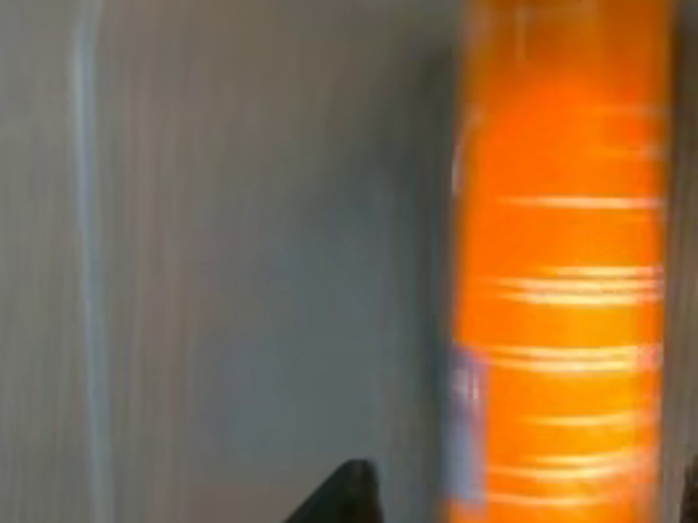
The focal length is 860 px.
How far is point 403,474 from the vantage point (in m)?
0.161

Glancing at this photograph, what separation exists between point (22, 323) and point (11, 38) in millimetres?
65

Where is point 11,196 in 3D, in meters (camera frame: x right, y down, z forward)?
(-0.074, -0.015, 0.215)

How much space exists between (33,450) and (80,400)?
2.0 centimetres

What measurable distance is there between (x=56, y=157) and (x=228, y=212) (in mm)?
49

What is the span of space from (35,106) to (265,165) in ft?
0.214

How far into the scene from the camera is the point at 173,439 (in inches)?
7.57

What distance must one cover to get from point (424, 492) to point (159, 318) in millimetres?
68

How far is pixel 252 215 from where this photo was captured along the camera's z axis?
0.176 m

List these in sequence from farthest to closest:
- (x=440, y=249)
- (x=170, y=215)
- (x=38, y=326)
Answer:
(x=38, y=326)
(x=170, y=215)
(x=440, y=249)

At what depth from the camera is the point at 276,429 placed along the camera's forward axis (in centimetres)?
17.7

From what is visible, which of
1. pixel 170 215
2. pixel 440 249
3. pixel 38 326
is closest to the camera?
pixel 440 249

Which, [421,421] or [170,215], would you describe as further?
[170,215]

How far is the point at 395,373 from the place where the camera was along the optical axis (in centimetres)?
16.0

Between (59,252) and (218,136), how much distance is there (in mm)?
52

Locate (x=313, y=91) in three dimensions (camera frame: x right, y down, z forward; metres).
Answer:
(-0.006, -0.032, 0.165)

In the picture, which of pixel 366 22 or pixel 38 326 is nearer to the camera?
pixel 366 22

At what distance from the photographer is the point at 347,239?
163mm

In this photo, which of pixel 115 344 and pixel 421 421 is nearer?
pixel 421 421

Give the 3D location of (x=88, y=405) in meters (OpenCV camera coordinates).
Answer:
(-0.055, 0.031, 0.206)

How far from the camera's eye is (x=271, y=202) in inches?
6.80

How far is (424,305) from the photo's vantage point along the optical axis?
15.5cm

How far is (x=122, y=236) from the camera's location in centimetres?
19.6
